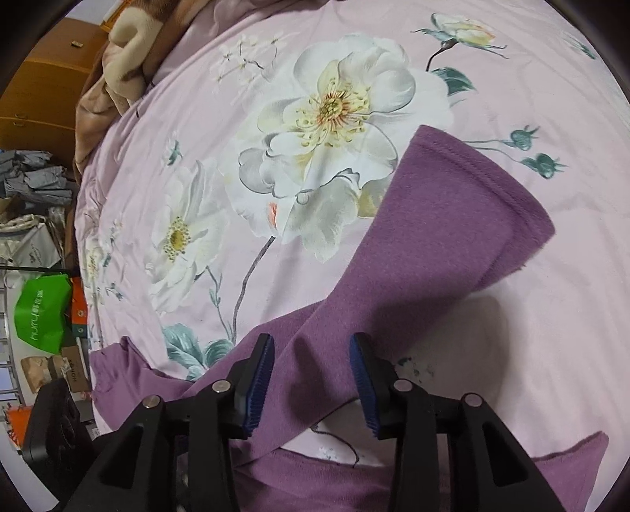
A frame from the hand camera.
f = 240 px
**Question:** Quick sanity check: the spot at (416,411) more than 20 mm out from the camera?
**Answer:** yes

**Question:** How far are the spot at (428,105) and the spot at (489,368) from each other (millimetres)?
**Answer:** 165 mm

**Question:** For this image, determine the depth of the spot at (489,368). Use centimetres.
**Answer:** 10.4 cm

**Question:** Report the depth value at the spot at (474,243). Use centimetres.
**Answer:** 10.5 cm

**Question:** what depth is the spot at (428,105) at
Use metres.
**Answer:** 0.117 m

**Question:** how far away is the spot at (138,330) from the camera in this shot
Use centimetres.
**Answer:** 26.8 cm

